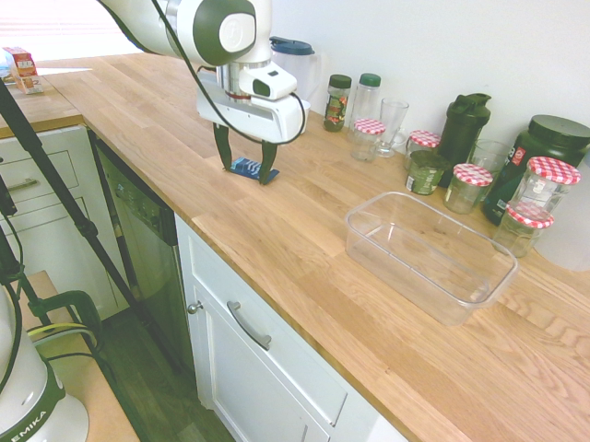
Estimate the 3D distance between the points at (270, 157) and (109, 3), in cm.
32.0
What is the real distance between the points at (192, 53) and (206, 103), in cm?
17.7
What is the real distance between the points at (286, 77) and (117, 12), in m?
0.242
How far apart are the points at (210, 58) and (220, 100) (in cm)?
16.4
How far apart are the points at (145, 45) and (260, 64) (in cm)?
16.4
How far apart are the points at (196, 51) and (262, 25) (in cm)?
12.0
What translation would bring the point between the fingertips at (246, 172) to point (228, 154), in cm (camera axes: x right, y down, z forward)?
-3.5, -3.5, -0.7
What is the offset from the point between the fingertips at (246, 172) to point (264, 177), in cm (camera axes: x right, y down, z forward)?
3.7, 1.3, -3.2
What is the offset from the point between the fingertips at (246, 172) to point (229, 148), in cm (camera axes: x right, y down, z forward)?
-3.2, -4.5, -1.1
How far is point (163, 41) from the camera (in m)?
0.474
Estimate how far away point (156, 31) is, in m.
0.466
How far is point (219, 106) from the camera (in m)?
0.630
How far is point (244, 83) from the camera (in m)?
0.555
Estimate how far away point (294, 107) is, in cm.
58.3
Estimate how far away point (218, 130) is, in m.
0.671
